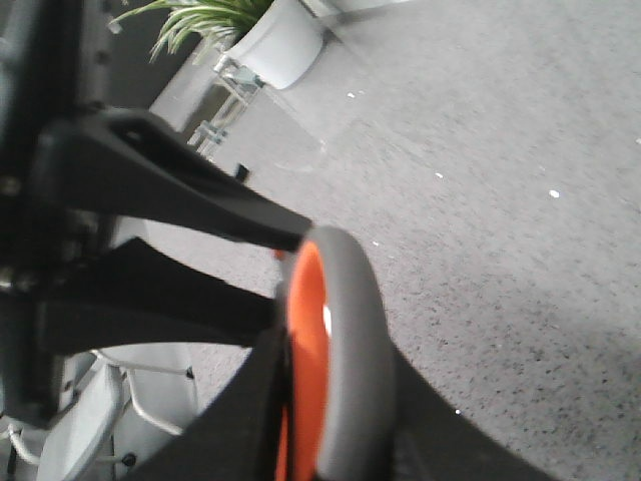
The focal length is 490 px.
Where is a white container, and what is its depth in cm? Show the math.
Pixel: (278, 49)
Opposite edges: (257, 22), (306, 68)
Span in pixels = sqrt((306 - 257)^2 + (68 - 22)^2) = 67 px
Physical span ≈ 12.2 cm
Distance = focal length * physical span / span in pixels = 490 * 12.2 / 67 = 89.2 cm
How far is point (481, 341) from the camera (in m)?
0.347
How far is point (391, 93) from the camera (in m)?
0.651
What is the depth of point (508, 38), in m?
0.533
